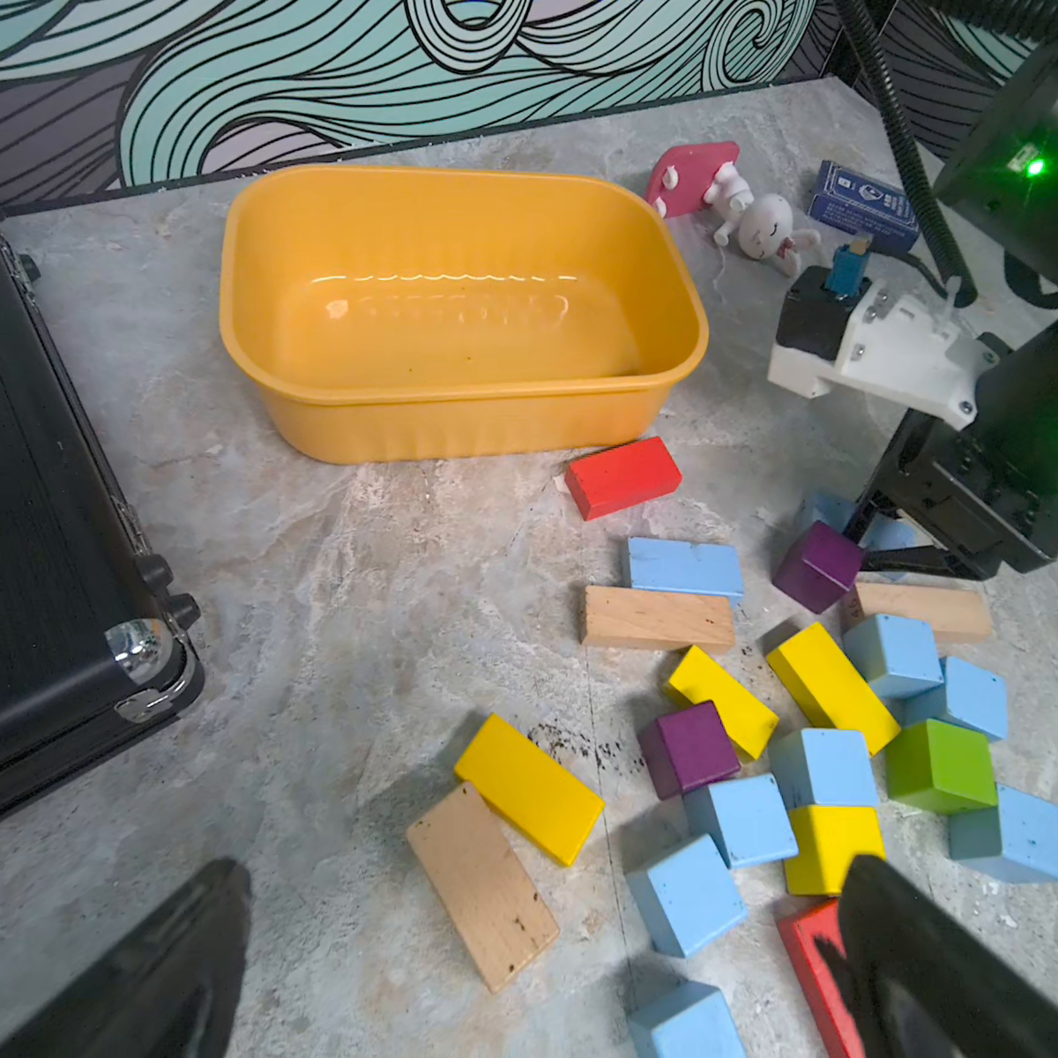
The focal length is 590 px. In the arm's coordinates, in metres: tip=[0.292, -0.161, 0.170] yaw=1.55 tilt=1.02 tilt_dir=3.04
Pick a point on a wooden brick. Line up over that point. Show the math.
Wooden brick: pixel (493, 901)
Spot straight below the gripper: (492, 902)
Offset right in the picture ≈ 0.000 m
Offset up in the picture ≈ 0.001 m
Picture right, in the arm's axes = (cos(yaw), sin(yaw)) = (cos(1.55), sin(1.55)) = (0.021, 1.000)
Picture up, in the arm's axes = (-sin(yaw), cos(yaw)) = (-1.000, 0.021)
Move = offset right × picture right + offset up × picture up = 0.000 × (0.021, 1.000) + 0.001 × (-1.000, 0.021) = (-0.001, 0.000) m
New position = tip + move = (0.292, -0.161) + (-0.001, 0.000) = (0.291, -0.161) m
Distance to move = √((-0.001)² + 0.000²) = 0.001 m
Lined up before moving (within 0.02 m)? 0.001 < 0.02, so yes
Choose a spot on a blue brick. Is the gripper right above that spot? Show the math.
Blue brick: pixel (687, 894)
Spot straight below the gripper: (492, 902)
Offset right in the picture ≈ 0.072 m
Offset up in the picture ≈ 0.002 m
Picture right, in the arm's axes = (cos(yaw), sin(yaw)) = (cos(1.55), sin(1.55)) = (0.021, 1.000)
Picture up, in the arm's axes = (-sin(yaw), cos(yaw)) = (-1.000, 0.021)
Move = offset right × picture right + offset up × picture up = 0.072 × (0.021, 1.000) + 0.002 × (-1.000, 0.021) = (0.000, 0.072) m
New position = tip + move = (0.292, -0.161) + (0.000, 0.072) = (0.292, -0.089) m
Distance to move = √(0.000² + 0.072²) = 0.072 m
Lined up (within 0.02 m)? 0.072 ≥ 0.02, so no
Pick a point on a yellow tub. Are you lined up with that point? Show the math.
Yellow tub: pixel (451, 314)
Spot straight below the gripper: (492, 902)
Offset right in the picture ≈ -0.039 m
Offset up in the picture ≈ 0.308 m
Picture right, in the arm's axes = (cos(yaw), sin(yaw)) = (cos(1.55), sin(1.55)) = (0.021, 1.000)
Picture up, in the arm's axes = (-sin(yaw), cos(yaw)) = (-1.000, 0.021)
Move = offset right × picture right + offset up × picture up = -0.039 × (0.021, 1.000) + 0.308 × (-1.000, 0.021) = (-0.309, -0.033) m
New position = tip + move = (0.292, -0.161) + (-0.309, -0.033) = (-0.017, -0.194) m
Distance to move = √((-0.309)² + (-0.033)²) = 0.311 m
Lined up (within 0.02 m)? 0.311 ≥ 0.02, so no
